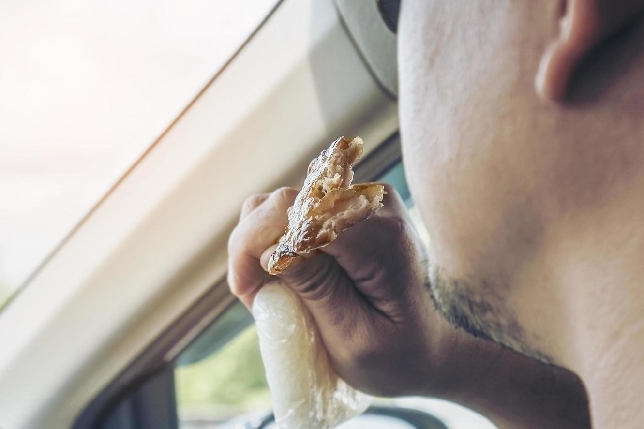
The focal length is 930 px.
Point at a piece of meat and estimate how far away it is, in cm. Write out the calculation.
Pixel: (327, 203)
Edge pixels: (274, 274), (362, 140)
Size in pixels = √((362 - 274)² + (274 - 140)²) = 160 px
Real size ≈ 6.6 cm
Distance = focal length · real size / size in pixels = 930 · 6.6 / 160 = 38.4 cm
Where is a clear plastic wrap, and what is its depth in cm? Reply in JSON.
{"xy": [300, 368], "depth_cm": 46.4}
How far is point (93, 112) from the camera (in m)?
0.588
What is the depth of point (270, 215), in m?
0.450
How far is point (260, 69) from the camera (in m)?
0.554
